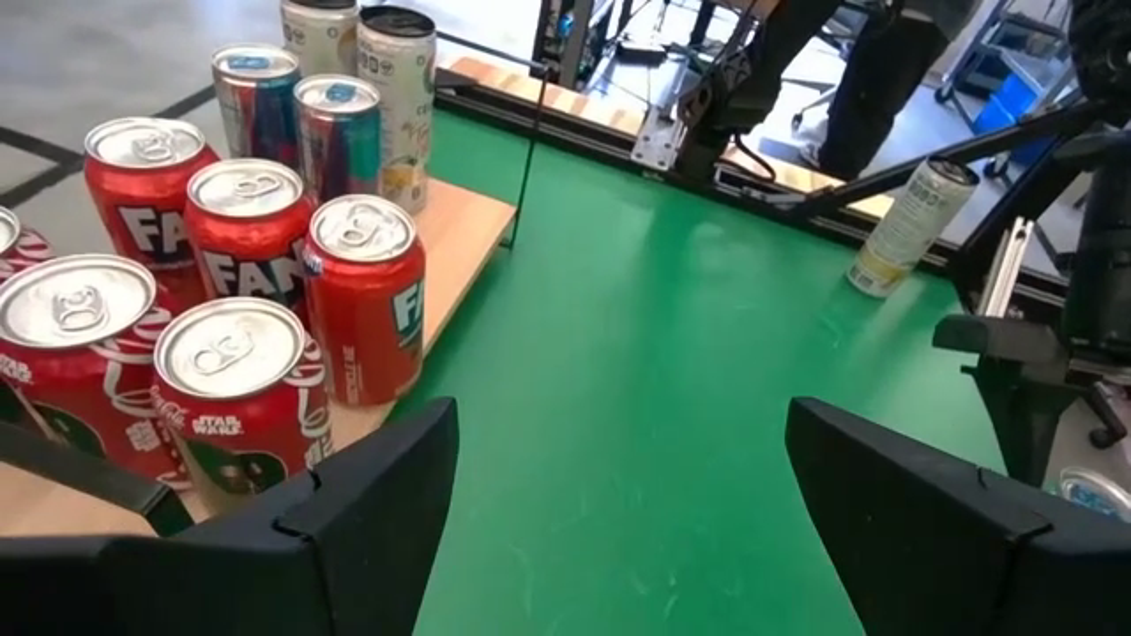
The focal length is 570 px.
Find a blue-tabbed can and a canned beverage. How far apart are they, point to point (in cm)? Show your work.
Blue-tabbed can: pixel (336, 98), depth ≈ 36.5 cm
Canned beverage: pixel (363, 253), depth ≈ 28.8 cm
Gap in the image plane ≈ 11.9 cm
Depth gap = 36.5 - 28.8 = 7.7 cm
Straight-line distance = √(gap in the image plane² + depth gap²) = √(11.9² + 7.7²) = 14.2 cm
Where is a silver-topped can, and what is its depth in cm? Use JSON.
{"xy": [237, 359], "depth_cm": 22.7}
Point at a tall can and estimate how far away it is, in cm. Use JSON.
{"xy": [398, 29], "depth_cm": 41.8}
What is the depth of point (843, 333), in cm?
61.6
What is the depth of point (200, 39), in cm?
215.2
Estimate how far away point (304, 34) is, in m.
0.415
